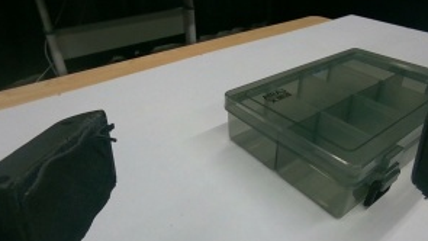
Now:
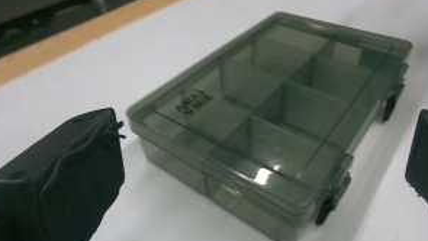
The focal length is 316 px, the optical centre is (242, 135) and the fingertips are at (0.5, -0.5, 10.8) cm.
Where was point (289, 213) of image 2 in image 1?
[343, 174]
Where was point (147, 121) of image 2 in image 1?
[239, 102]
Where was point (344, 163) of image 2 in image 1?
[394, 151]
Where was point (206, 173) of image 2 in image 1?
[279, 142]
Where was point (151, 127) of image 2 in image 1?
[243, 104]
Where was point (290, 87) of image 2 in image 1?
[357, 99]
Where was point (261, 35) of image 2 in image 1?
[338, 63]
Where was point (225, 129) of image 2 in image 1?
[300, 115]
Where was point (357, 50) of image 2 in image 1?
[423, 84]
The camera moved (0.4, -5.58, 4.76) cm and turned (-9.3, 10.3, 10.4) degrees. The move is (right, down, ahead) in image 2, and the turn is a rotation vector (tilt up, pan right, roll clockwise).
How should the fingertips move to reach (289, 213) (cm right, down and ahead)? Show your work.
In image 1: (343, 174)
Lens distortion: small
Without the rotation = (343, 174) rotated by (9.3, -10.3, -10.4) degrees = (284, 109)
Shift in y = 109 - 213 = -104 px
Pixels from centre = 109 - 135 = -26 px
Depth = (focal length · move down - pixels from centre · move ahead) / shift = (316 · (-5.58) - (-26) · 4.76) / (-104) = (-1763.28 - (-123.76)) / (-104) = -1639.52 / (-104) = 15.8 cm
Right of the camera = (x - centre x) · depth / focal length = (289 - 242) · 15.8 / 316 = 2.4 cm
Down from the camera = (y - centre y) · depth / focal length = (213 - 135) · 15.8 / 316 = 3.9 cm
From the fingertips = (right, down, depth) - fingertips = (2.4, 3.9, 15.8) - (0.5, -0.5, 10.8) = (1.9, 4.4, 5.0) cm
Between the fingers? no
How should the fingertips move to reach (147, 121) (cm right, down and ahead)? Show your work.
In image 1: (239, 102)
Lens distortion: small
Without the rotation = (239, 102) rotated by (9.3, -10.3, -10.4) degrees = (170, 54)
Shift in y = 54 - 121 = -67 px
Pixels from centre = 54 - 135 = -81 px
Depth = (focal length · move down - pixels from centre · move ahead) / shift = (316 · (-5.58) - (-81) · 4.76) / (-67) = (-1763.28 - (-385.56)) / (-67) = -1377.72 / (-67) = 20.6 cm
Right of the camera = (x - centre x) · depth / focal length = (147 - 242) · 20.6 / 316 = -6.2 cm
Down from the camera = (y - centre y) · depth / focal length = (121 - 135) · 20.6 / 316 = -0.9 cm
From the fingertips = (right, down, depth) - fingertips = (-6.2, -0.9, 20.6) - (0.5, -0.5, 10.8) = (-6.7, -0.4, 9.8) cm
Between the fingers? no
